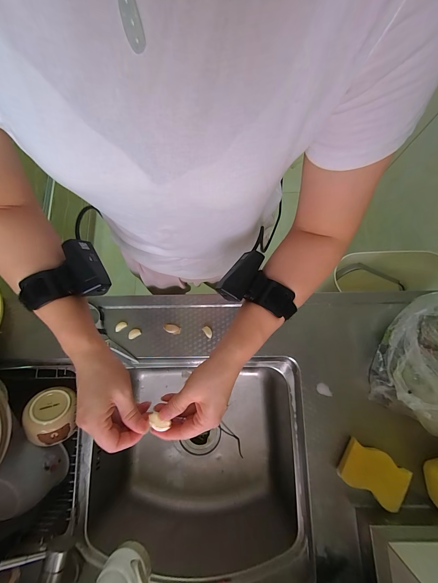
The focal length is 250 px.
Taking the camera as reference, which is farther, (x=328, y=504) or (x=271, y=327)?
(x=328, y=504)

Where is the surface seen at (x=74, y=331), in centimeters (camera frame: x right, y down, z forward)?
(-16.1, 4.5, 28.1)

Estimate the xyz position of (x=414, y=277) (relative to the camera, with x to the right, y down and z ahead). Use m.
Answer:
(0.530, -0.039, 0.683)

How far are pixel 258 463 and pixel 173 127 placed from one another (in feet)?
2.37

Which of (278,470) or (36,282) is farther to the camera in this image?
(278,470)

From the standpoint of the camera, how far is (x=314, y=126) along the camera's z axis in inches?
7.80

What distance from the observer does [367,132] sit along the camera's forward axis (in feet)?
0.63

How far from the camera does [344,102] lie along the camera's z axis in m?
0.18

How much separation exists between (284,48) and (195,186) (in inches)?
4.37

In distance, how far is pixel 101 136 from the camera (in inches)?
7.71

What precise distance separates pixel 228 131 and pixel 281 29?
0.06 meters

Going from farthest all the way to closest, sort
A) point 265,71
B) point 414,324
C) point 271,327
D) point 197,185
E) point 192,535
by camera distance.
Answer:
1. point 192,535
2. point 414,324
3. point 271,327
4. point 197,185
5. point 265,71

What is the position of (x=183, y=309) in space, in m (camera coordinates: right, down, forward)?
(-0.074, 0.038, 0.527)

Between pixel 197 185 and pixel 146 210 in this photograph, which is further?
pixel 146 210

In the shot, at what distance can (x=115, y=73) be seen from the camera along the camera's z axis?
16.5 cm

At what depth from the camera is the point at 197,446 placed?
65.2 centimetres

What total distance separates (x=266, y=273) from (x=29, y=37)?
27.6cm

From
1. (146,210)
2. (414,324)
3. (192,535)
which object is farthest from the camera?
(192,535)

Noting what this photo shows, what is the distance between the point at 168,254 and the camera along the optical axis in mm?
385

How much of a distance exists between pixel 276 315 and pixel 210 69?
0.23 metres

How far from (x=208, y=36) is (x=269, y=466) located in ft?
2.42

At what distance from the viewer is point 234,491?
2.048ft

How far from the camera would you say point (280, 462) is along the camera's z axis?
0.58 m
